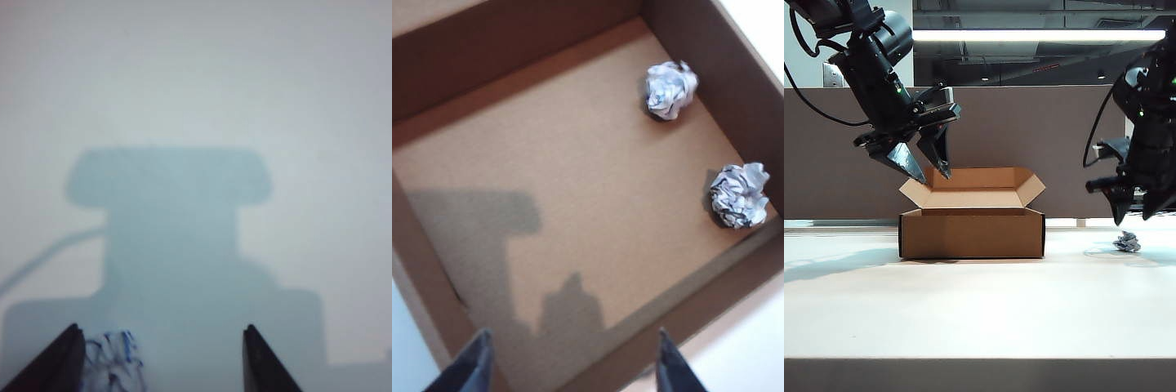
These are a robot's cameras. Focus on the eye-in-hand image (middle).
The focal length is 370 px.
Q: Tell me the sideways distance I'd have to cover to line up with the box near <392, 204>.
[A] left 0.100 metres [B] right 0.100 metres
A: A
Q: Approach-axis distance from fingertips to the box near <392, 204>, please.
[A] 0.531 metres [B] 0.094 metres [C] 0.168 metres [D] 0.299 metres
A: B
